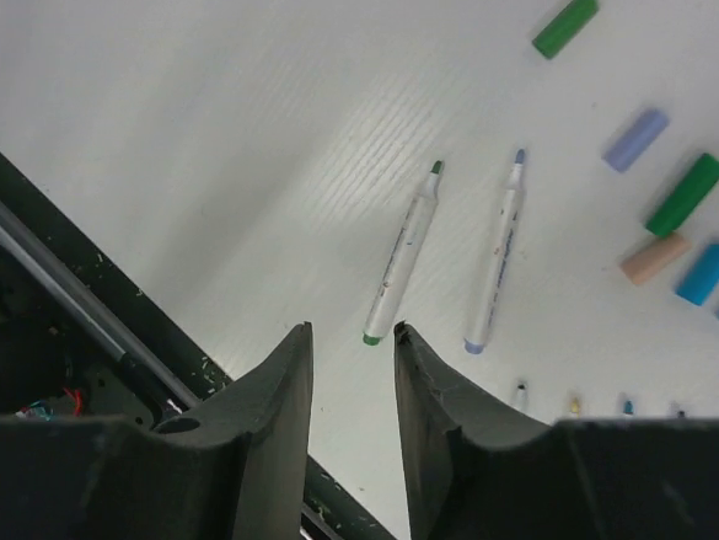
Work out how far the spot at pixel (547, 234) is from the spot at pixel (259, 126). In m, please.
~0.177 metres

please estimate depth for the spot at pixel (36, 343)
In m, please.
~0.323 metres

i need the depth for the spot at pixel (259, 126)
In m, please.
~0.289 metres

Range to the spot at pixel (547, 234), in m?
~0.255 metres

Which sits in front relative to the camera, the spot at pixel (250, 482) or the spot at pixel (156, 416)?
the spot at pixel (250, 482)

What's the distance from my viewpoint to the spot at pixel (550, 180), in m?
~0.250 metres

